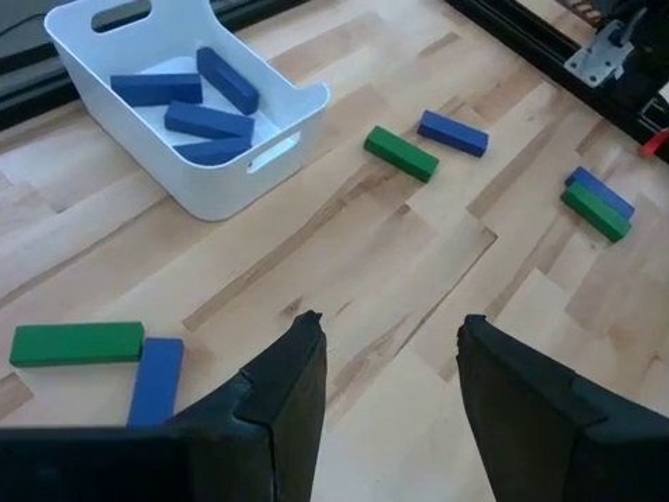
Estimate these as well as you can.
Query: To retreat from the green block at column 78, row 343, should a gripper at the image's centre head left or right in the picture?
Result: Right.
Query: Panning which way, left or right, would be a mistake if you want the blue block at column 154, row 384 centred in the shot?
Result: Right.
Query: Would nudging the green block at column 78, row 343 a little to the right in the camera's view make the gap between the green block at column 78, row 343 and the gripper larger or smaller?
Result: Smaller.
